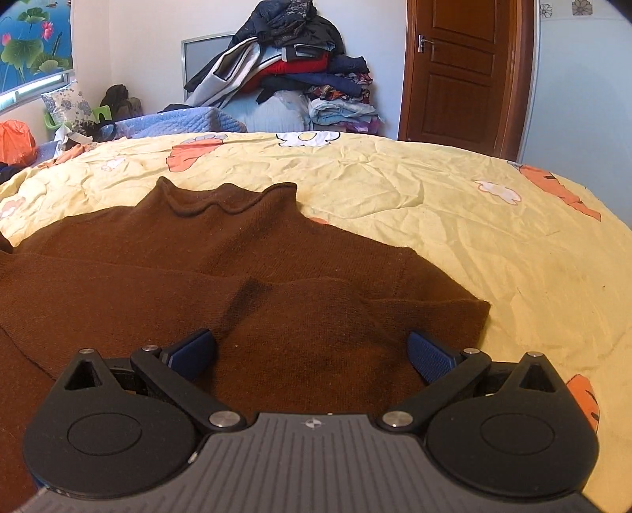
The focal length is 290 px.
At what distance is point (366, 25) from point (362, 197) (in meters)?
2.092

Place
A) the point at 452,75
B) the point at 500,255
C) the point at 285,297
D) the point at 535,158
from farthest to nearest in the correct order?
the point at 452,75 > the point at 535,158 > the point at 500,255 > the point at 285,297

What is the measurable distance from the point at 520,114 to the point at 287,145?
1106mm

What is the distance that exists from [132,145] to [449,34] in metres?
2.181

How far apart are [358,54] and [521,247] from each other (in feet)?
6.904

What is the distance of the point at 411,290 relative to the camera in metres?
0.166

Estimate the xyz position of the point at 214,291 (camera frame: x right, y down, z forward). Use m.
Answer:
(-0.059, 0.017, 0.169)

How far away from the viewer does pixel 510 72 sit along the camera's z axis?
1.492 m

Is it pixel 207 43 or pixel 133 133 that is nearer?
pixel 133 133

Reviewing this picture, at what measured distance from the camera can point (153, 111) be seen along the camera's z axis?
2.141 metres

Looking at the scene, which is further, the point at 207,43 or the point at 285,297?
the point at 207,43

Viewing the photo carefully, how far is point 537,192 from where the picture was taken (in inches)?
12.17

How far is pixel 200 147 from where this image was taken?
0.432 metres

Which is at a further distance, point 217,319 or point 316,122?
point 316,122

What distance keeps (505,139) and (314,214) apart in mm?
1234

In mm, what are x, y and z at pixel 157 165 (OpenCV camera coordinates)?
(-226, -143, 368)

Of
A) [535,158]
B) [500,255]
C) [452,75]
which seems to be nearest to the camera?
[500,255]

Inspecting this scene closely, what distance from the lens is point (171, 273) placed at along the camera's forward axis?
182 millimetres

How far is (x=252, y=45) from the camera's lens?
1.356 metres

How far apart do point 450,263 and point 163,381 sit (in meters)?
0.191

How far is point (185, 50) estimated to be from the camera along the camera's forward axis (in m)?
1.777

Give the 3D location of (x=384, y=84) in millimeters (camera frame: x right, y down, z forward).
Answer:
(522, -1314, 1819)

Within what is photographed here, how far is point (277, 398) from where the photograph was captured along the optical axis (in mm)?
119
